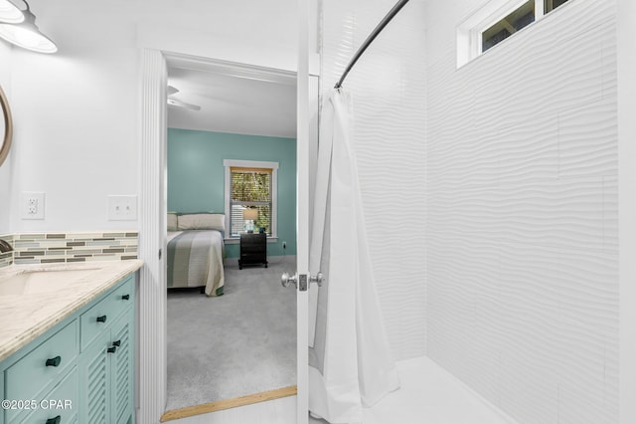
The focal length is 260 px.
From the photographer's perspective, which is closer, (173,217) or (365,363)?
(365,363)

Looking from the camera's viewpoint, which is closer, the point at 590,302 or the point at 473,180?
the point at 590,302

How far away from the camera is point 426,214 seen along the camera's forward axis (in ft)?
6.18

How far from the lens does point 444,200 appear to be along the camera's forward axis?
1.74m

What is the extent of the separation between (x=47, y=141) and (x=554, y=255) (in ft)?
8.13

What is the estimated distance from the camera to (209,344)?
88.8 inches

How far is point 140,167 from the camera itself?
141cm

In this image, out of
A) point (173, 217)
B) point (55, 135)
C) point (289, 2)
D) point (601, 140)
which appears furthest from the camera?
point (173, 217)

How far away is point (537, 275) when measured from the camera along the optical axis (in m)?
1.21

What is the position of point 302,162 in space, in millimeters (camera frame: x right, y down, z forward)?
(-61, -194, 1039)

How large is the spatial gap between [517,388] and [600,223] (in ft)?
2.87

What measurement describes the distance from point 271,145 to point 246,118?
1.21m

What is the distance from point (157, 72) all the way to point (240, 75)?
1.50ft

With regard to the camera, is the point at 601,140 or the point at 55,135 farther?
the point at 55,135

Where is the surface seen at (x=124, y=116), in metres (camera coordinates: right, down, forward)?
(-1.04, -0.51, 1.41)

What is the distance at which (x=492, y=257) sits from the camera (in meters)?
1.42

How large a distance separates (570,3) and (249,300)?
3.59 metres

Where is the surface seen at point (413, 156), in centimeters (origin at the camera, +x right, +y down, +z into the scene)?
(68, -39, 186)

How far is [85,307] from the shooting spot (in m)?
0.89

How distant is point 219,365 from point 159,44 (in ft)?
6.94

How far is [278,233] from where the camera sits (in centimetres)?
577

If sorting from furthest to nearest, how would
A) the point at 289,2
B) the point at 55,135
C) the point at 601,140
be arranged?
the point at 289,2 → the point at 55,135 → the point at 601,140

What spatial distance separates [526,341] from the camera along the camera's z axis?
125cm
